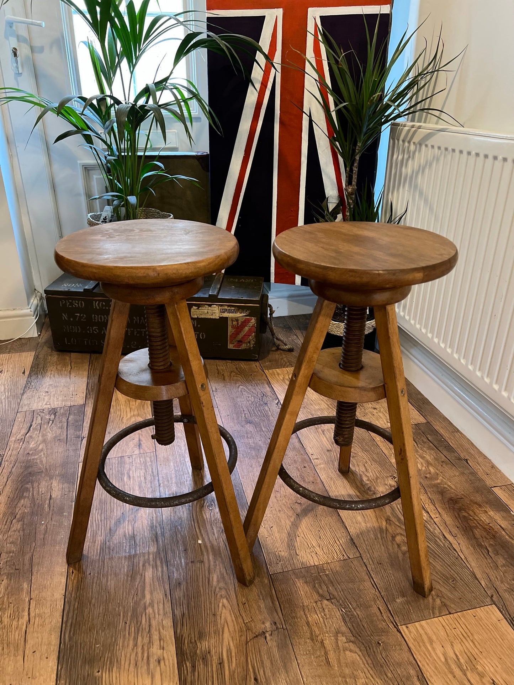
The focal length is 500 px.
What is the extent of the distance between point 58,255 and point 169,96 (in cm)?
180

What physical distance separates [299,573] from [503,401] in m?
0.79

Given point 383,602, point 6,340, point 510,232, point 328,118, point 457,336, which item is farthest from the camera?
point 6,340

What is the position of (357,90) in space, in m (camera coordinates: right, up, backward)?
(0.42, 1.04, -2.08)

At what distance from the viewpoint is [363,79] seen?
74.2 inches

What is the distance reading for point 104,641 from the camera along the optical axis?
1.11 m

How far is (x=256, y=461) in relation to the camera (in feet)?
5.41

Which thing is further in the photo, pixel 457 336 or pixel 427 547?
pixel 457 336

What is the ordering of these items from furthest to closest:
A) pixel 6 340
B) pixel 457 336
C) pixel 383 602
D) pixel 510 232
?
pixel 6 340 → pixel 457 336 → pixel 510 232 → pixel 383 602

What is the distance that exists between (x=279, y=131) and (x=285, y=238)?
1.32 meters

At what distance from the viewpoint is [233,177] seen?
7.45 feet

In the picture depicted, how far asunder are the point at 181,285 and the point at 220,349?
1.22 m

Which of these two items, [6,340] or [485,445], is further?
[6,340]

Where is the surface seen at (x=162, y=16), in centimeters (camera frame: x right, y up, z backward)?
(-35, 119, -183)

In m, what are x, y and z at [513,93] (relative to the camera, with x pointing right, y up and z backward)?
(0.75, 0.73, -1.47)

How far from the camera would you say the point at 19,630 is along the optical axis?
3.72 feet

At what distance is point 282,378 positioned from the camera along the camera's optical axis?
6.98 feet

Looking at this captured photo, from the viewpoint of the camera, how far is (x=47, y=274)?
2.64m

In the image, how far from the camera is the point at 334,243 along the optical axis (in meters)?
1.05

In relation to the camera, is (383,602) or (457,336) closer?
(383,602)

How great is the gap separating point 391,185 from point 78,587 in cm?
179

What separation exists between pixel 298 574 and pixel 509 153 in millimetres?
1265

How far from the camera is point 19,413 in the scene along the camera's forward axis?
188 cm
